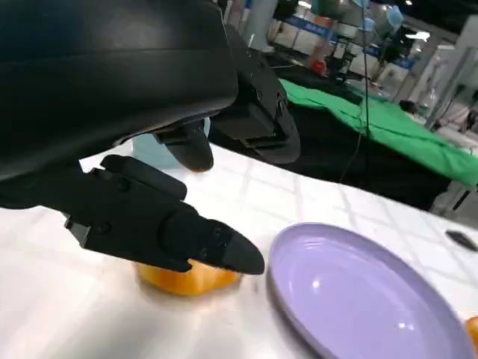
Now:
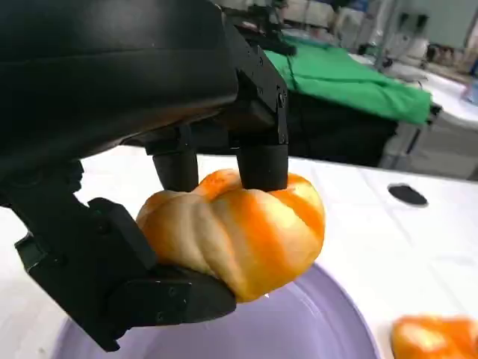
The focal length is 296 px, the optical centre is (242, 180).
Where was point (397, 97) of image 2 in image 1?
[454, 159]
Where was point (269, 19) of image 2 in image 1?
[340, 69]
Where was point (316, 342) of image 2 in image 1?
[414, 318]
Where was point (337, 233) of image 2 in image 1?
[412, 255]
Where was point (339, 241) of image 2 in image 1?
[414, 261]
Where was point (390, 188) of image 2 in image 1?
[446, 233]
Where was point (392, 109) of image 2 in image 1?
[448, 168]
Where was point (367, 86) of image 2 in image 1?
[429, 144]
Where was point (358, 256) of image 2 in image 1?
[430, 275]
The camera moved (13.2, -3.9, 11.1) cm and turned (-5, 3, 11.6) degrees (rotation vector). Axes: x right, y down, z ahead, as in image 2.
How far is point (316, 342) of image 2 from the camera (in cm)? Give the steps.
Same point in image 1: (414, 318)
Lens distortion: small
Corrected for the turn = (414, 318) rotated by (5, -3, -11.6) degrees = (409, 251)
Shift in x = 409 - 316 = 93 px
Pixels from centre = 409 - 242 = 167 px
Depth = (focal length × move right - pixels from centre × move ahead) / shift = (296 × 13.2 - 167 × 11.1) / 93 = (3907.2 - 1853.7) / 93 = 2053.5 / 93 = 22.1 cm
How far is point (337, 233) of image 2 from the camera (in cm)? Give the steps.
Same point in image 1: (412, 255)
Lens distortion: small
Corrected for the turn = (412, 255) rotated by (5, -3, -11.6) degrees = (399, 194)
Shift in x = 399 - 337 = 62 px
Pixels from centre = 399 - 242 = 157 px
Depth = (focal length × move right - pixels from centre × move ahead) / shift = (296 × 13.2 - 157 × 11.1) / 62 = (3907.2 - 1742.7) / 62 = 2164.5 / 62 = 34.9 cm
